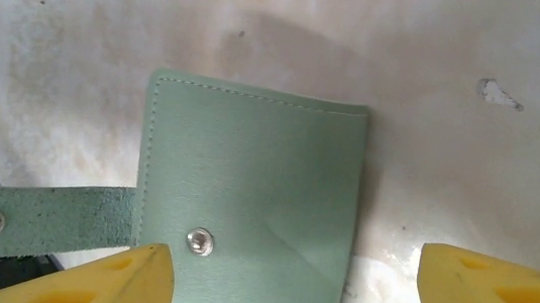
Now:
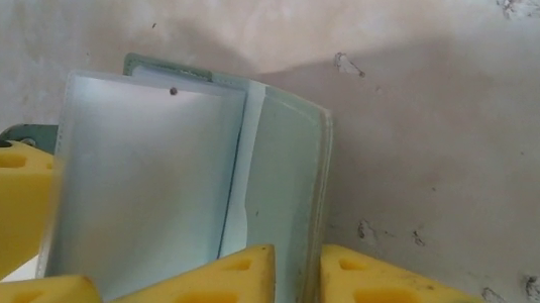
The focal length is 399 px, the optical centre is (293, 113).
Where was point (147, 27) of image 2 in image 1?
[235, 36]
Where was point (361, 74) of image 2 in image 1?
[518, 106]
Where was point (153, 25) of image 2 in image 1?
[242, 34]
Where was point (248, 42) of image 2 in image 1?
[359, 58]
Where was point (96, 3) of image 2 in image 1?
[177, 7]
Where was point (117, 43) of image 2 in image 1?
[201, 52]
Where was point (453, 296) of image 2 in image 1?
on the gripper
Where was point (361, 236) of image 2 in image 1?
out of view
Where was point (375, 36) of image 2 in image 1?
out of view
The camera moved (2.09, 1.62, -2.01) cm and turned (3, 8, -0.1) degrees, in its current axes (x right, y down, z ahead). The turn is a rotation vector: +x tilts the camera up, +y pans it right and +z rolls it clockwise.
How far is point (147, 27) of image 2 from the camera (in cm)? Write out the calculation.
Same point in image 1: (235, 36)
Lens distortion: small
Corrected for the turn = (235, 36) rotated by (-3, -8, 0.1) degrees = (177, 55)
Shift in x = 177 - 147 = 30 px
Pixels from centre = 177 - 293 = -116 px
Depth = (focal length * move right - pixels from centre * move ahead) / shift = (399 * 2.09 - (-116) * (-2.01)) / 30 = (833.91 - 233.16) / 30 = 600.75 / 30 = 20.0 cm
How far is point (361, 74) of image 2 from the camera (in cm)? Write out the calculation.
Same point in image 1: (518, 106)
Lens distortion: small
Corrected for the turn = (518, 106) rotated by (-3, -8, 0.1) degrees = (450, 127)
Shift in x = 450 - 361 = 89 px
Pixels from centre = 450 - 293 = 157 px
Depth = (focal length * move right - pixels from centre * move ahead) / shift = (399 * 2.09 - 157 * (-2.01)) / 89 = (833.91 - (-315.57)) / 89 = 1149.48 / 89 = 12.9 cm
